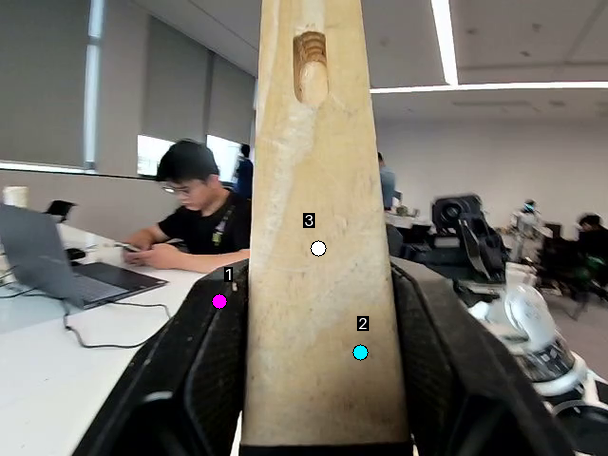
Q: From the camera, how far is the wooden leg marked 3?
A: 0.074 meters.
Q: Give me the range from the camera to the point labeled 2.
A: 0.068 meters.
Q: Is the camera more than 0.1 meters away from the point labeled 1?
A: No.
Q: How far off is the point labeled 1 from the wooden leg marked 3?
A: 0.027 meters.
